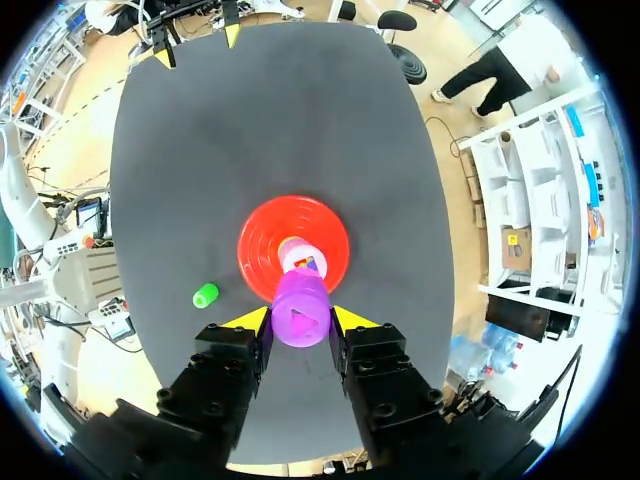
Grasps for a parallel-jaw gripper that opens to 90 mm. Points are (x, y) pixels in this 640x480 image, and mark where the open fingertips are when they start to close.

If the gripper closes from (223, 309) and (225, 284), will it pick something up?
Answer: No

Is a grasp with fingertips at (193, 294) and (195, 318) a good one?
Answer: No

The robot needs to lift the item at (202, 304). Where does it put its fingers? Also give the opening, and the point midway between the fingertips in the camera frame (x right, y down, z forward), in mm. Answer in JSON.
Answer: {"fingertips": [[198, 282], [216, 305]], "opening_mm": 46, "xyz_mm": [-154, 93, 290]}

